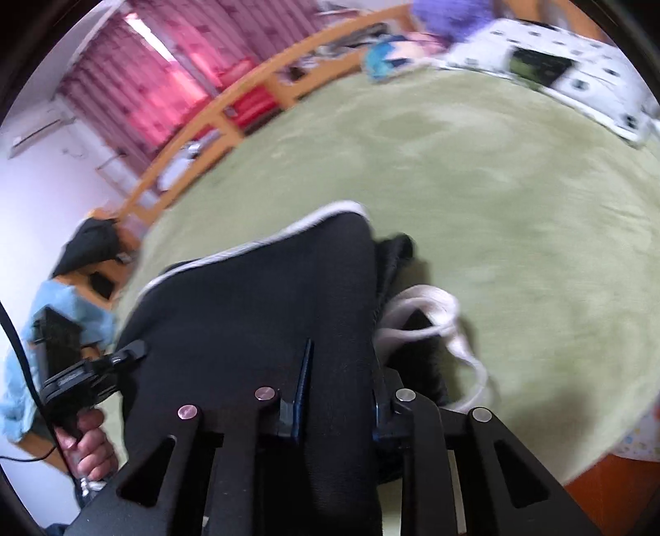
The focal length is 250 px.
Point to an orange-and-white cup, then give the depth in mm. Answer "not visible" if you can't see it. not visible
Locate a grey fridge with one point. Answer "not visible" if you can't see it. not visible
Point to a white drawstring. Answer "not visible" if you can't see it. (433, 313)
